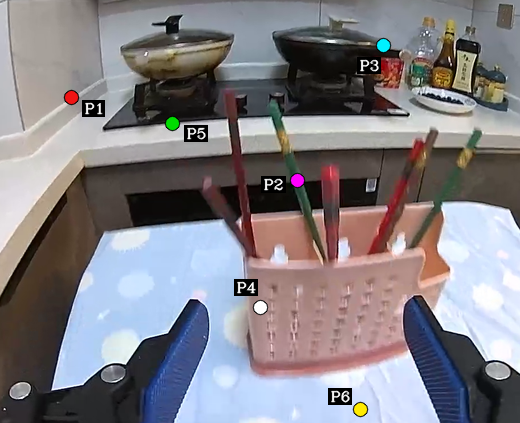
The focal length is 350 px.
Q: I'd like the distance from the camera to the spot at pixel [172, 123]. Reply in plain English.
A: The range from the camera to the spot at pixel [172, 123] is 0.772 m.
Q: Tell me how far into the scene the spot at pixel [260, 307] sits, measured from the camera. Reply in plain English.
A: The distance from the camera to the spot at pixel [260, 307] is 0.266 m.
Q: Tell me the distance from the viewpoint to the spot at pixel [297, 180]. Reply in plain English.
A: In this image, the depth of the spot at pixel [297, 180] is roughly 0.273 m.
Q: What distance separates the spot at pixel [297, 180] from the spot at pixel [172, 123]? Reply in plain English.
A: The distance separating the spot at pixel [297, 180] and the spot at pixel [172, 123] is roughly 0.578 m.
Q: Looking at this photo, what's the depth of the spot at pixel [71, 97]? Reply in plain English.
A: The spot at pixel [71, 97] appears at a camera distance of 0.882 m.
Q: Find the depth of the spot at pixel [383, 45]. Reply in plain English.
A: In camera coordinates, the spot at pixel [383, 45] has a depth of 0.847 m.
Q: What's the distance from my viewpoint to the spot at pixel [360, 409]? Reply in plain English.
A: Along the camera's viewing axis, the spot at pixel [360, 409] is 0.275 m out.
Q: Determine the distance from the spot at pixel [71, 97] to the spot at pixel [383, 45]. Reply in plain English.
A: Going straight from the spot at pixel [71, 97] to the spot at pixel [383, 45] covers 0.900 m.
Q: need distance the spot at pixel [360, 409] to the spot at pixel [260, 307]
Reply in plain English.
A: Taking depth into account, the spot at pixel [360, 409] and the spot at pixel [260, 307] are 0.140 m apart.
